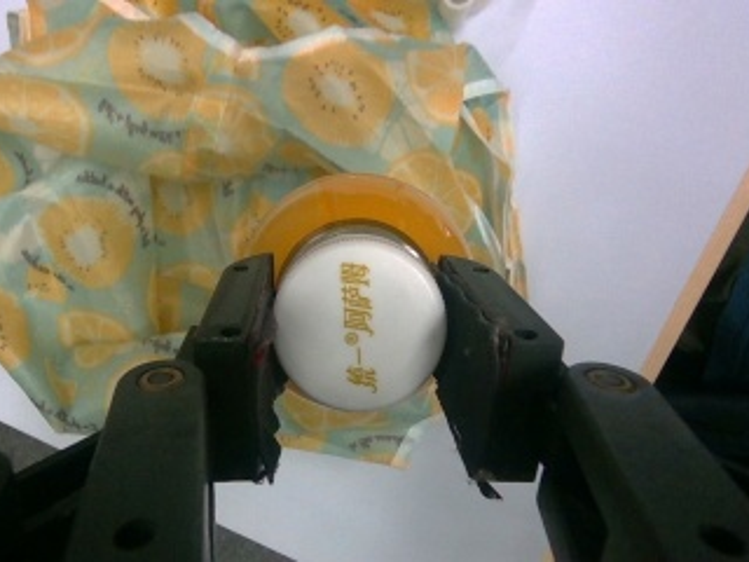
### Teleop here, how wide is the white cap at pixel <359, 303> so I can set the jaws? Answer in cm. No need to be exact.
It's about 3 cm across.

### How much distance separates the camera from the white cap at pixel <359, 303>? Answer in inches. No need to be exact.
4 in from the camera.

